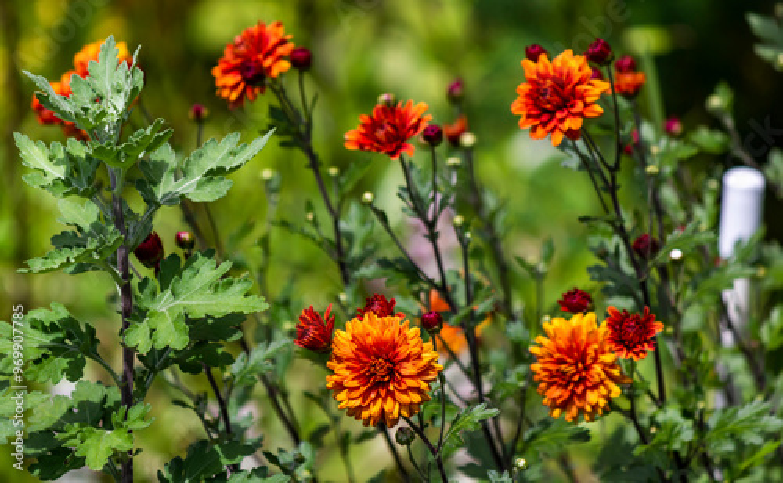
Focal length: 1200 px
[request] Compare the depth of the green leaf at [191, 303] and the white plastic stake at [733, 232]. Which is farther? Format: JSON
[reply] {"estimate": "white plastic stake"}
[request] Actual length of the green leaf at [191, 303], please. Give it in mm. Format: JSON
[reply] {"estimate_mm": 53}
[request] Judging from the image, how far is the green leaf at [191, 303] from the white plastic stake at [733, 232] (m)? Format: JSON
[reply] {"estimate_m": 0.399}
